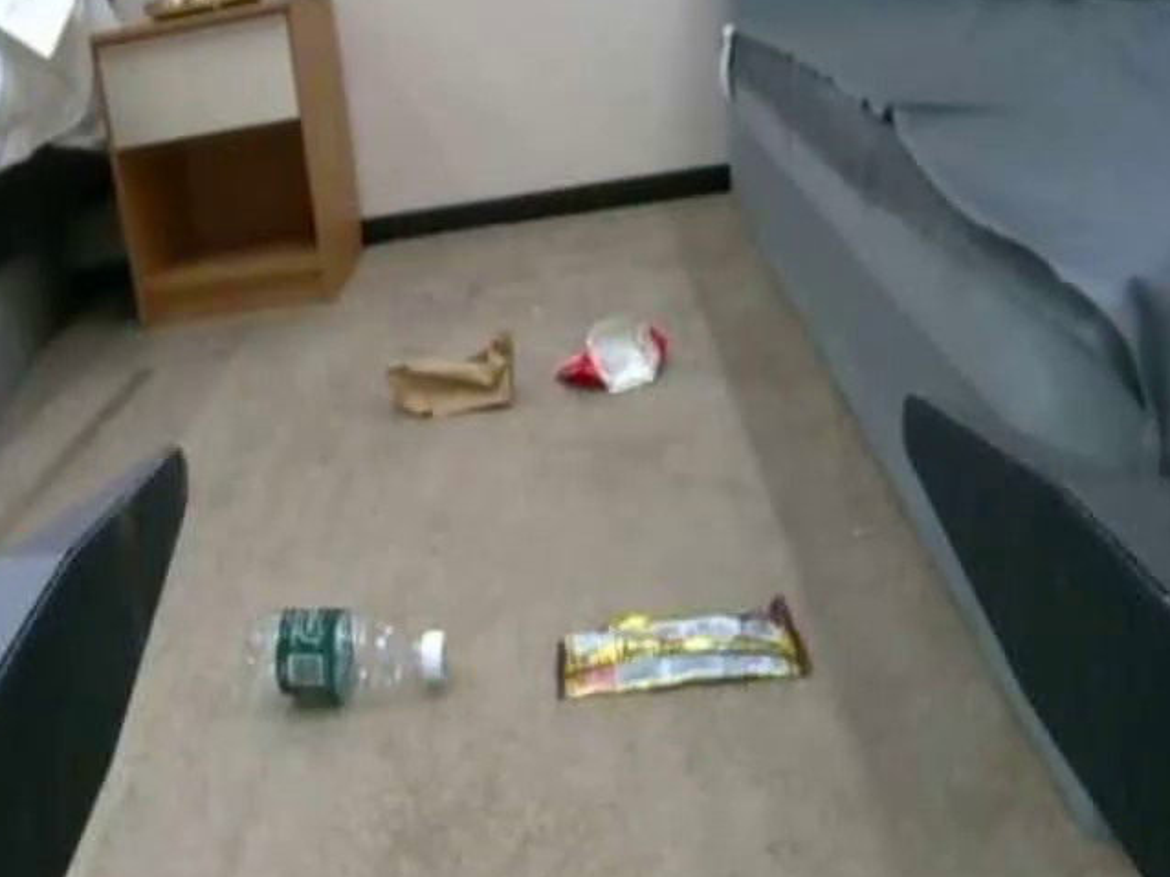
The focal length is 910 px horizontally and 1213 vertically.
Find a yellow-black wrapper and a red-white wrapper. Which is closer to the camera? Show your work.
Yellow-black wrapper: pixel (681, 646), depth ≈ 78.4 cm
Red-white wrapper: pixel (618, 353), depth ≈ 126.3 cm
Comparison: 78.4 < 126.3
Closer: yellow-black wrapper
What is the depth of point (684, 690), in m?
0.75
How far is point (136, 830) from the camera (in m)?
0.71
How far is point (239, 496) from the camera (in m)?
1.16
